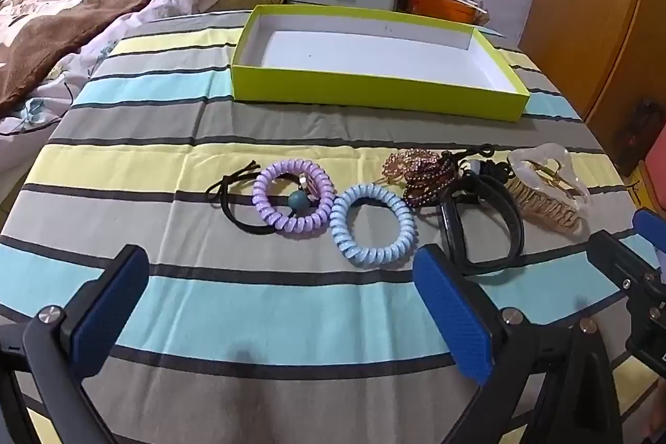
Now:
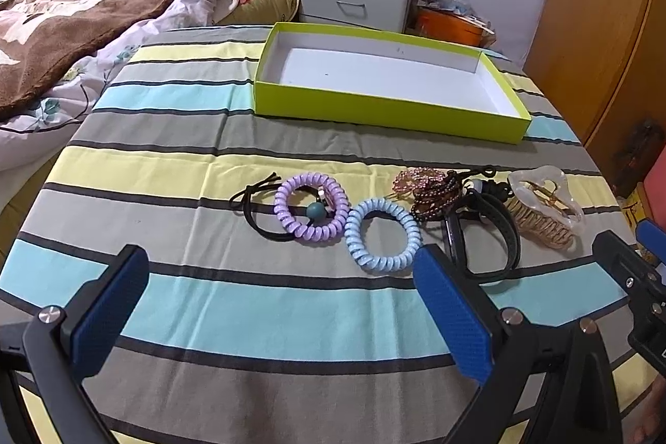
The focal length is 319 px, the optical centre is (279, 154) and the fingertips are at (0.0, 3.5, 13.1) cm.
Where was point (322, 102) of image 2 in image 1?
[306, 83]
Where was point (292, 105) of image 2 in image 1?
[273, 88]
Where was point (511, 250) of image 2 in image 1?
[514, 236]
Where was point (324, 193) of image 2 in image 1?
[306, 180]
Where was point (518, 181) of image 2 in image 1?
[519, 160]
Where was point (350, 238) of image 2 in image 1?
[336, 229]
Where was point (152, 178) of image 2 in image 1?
[128, 173]
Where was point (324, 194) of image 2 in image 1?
[307, 182]
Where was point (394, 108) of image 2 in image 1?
[383, 87]
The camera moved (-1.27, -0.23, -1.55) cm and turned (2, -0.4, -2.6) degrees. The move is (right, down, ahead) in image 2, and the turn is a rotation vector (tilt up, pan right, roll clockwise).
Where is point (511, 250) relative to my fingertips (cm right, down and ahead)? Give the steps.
In image 1: (514, 236)
Lens distortion: too large to triangulate
Depth by eye ≈ 16.2 cm
Right of the camera ≈ 15.3 cm
Down from the camera ≈ 6.3 cm
From the fingertips = (right, down, depth) - fingertips = (15.3, 6.3, 16.2) - (0.0, 3.5, 13.1) = (15.3, 2.8, 3.1) cm
If I closed now, would that point be between the fingertips? no
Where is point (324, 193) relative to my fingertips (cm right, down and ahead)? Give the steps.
In image 1: (306, 180)
Lens distortion: small
Without the rotation = (306, 180) rotated by (-2, 0.4, 2.6) degrees = (307, 193)
Shift in x = 307 - 324 = -17 px
Pixels from centre = 307 - 279 = 28 px
Depth = (focal length * move right - pixels from centre * move ahead) / shift = (319 * (-1.27) - 28 * (-1.55)) / (-17) = (-405.13 - (-43.4)) / (-17) = -361.73 / (-17) = 21.3 cm
Right of the camera = (x - centre x) * depth / focal length = (324 - 279) * 21.3 / 319 = 3.0 cm
Down from the camera = (y - centre y) * depth / focal length = (193 - 154) * 21.3 / 319 = 2.6 cm
From the fingertips = (right, down, depth) - fingertips = (3.0, 2.6, 21.3) - (0.0, 3.5, 13.1) = (3.0, -0.9, 8.2) cm
If I closed now, would that point be between the fingertips? no
